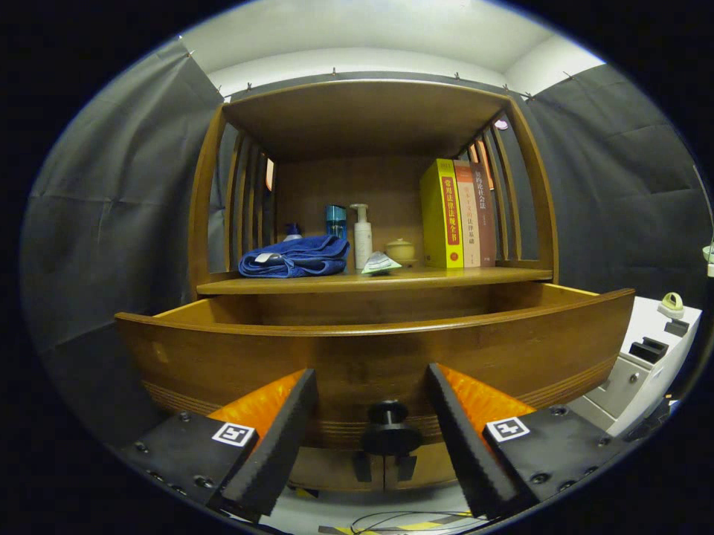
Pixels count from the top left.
**Question:** So how far away from us is the white pump bottle at (361,235) in this picture in mm? Leave out the unit.
**Answer:** 604

**Question:** Give me the direct distance from the blue bottle at (335,221) to pixel (324,369). Answer in mm. Leave out the unit.
**Answer:** 488

**Question:** What distance is the wooden countertop at (484,276) from the camera at in mm? Leave out the unit.
**Answer:** 307

**Question:** How far is it from the white pump bottle at (361,235) over to pixel (241,403) in mm? Leave out the unit.
**Answer:** 542

**Question:** The small lidded jar at (399,250): how much farther than the folded blue towel at (296,258) in mm? Leave out the unit.
**Answer:** 176

**Question:** Estimate depth: pixel (324,369). Answer in mm. Leave out the unit.
**Answer:** 144

**Question:** What's the depth of the blue bottle at (335,221) in this frame in mm? Leave out the unit.
**Answer:** 586

